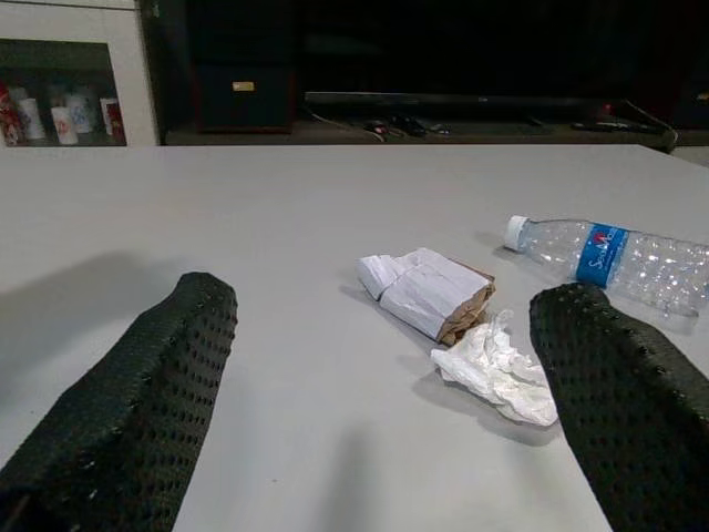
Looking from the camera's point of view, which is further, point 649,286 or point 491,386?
point 649,286

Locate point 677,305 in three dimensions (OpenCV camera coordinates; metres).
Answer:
(0.230, 0.032, 0.319)

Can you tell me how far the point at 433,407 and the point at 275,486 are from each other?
91 mm

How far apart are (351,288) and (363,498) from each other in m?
0.16

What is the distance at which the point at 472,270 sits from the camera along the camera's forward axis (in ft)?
0.94

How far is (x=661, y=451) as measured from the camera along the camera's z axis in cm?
6.2

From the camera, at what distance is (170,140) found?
1.04m

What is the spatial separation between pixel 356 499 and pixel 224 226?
0.29 meters

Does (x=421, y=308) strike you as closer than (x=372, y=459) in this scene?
No

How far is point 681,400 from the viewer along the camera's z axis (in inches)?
2.38

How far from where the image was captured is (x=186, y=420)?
73 millimetres

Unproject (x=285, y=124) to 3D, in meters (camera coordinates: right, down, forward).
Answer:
(-0.166, -0.325, 1.081)

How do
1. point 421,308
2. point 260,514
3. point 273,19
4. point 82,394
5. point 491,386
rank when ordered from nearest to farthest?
point 82,394 < point 260,514 < point 491,386 < point 421,308 < point 273,19

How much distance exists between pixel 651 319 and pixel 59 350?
0.38 metres

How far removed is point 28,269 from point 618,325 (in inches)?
15.17

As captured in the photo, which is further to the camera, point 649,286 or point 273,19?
point 273,19

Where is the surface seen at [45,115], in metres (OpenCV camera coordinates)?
(-0.667, -0.312, 0.972)

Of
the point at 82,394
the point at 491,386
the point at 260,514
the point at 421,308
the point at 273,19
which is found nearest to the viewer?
the point at 82,394

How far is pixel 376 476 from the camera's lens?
19.8 centimetres

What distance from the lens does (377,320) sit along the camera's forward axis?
0.983ft

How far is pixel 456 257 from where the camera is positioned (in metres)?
0.38

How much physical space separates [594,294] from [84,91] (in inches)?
44.65

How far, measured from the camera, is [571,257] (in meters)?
0.35
